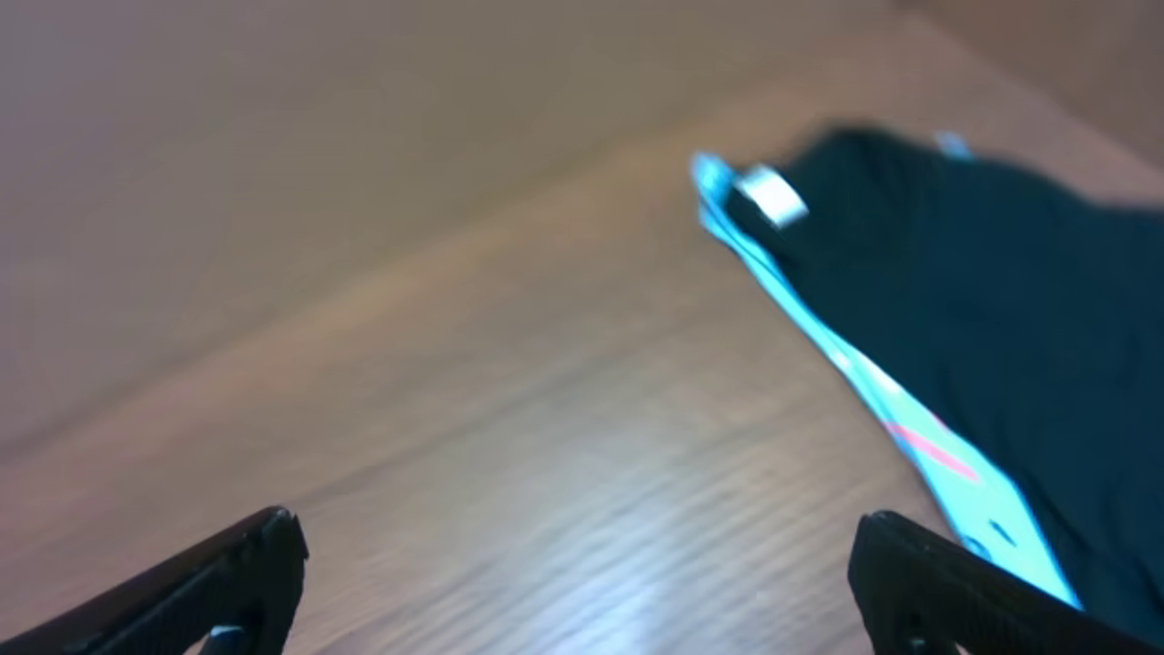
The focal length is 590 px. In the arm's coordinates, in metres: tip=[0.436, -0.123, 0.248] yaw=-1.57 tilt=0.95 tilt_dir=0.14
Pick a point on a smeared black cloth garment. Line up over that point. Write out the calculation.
Smeared black cloth garment: at (984, 279)
Spot straight below the gripper: (663, 620)
Offset right in the picture ≈ 0.206 m
Offset up in the picture ≈ 0.187 m
Picture right, in the arm's axes = (cos(yaw), sin(yaw)) = (cos(-1.57), sin(-1.57)) = (0.001, -1.000)
Picture up, in the arm's axes = (-sin(yaw), cos(yaw)) = (1.000, 0.001)
Move = offset right × picture right + offset up × picture up = 0.206 × (0.001, -1.000) + 0.187 × (1.000, 0.001) = (0.187, -0.206) m
New position = tip + move = (0.436, -0.123) + (0.187, -0.206) = (0.623, -0.329) m
Distance to move = √(0.187² + (-0.206)²) = 0.278 m
Lined up already (within 0.02 m)? 0.278 ≥ 0.02, so no
